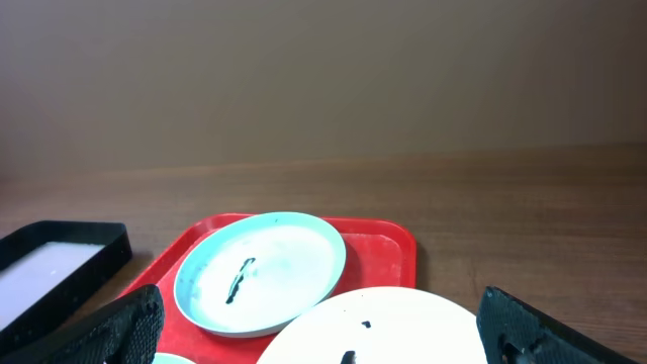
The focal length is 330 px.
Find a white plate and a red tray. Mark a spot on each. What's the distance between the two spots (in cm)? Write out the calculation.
White plate: at (261, 271), depth ≈ 37.5 cm
Red tray: at (380, 243), depth ≈ 39.7 cm
Gap across the image ≈ 14.3 cm
Depth gap = 39.7 - 37.5 = 2.2 cm
Straight-line distance = √(gap across the image² + depth gap²) = √(14.3² + 2.2²) = 14.5 cm
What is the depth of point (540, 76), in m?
0.513
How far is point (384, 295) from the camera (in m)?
0.283
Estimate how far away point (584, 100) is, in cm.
52.0
